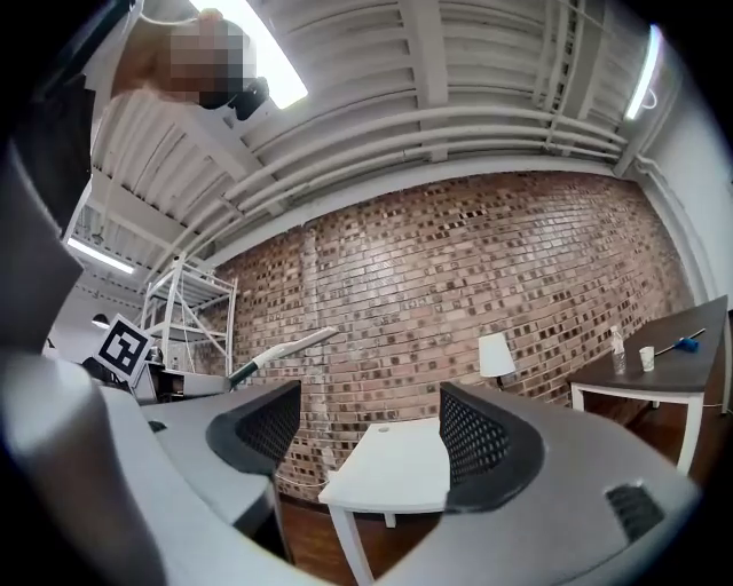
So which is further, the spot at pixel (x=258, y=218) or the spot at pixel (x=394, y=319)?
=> The spot at pixel (x=258, y=218).
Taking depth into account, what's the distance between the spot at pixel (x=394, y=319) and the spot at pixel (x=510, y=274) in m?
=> 0.79 m.
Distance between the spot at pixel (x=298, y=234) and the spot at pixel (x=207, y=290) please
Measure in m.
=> 1.05 m.
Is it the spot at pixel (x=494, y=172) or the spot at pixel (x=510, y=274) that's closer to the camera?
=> The spot at pixel (x=510, y=274).
